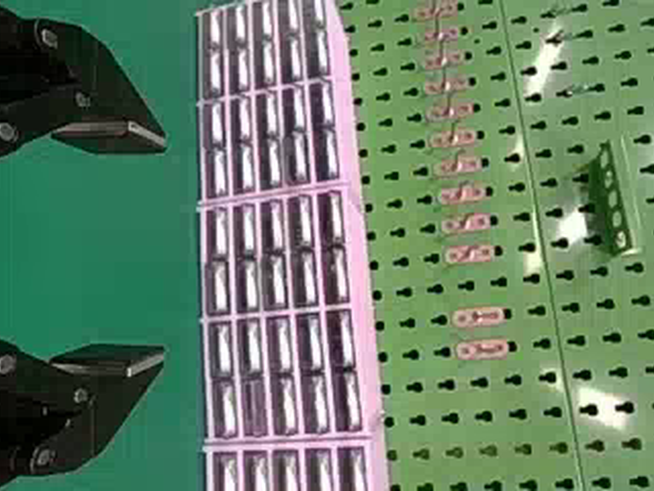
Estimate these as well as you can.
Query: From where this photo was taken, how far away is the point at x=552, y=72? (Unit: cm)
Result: 71.4 cm.
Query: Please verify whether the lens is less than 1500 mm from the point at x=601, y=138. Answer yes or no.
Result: Yes.
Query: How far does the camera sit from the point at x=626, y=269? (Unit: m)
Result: 0.636 m.
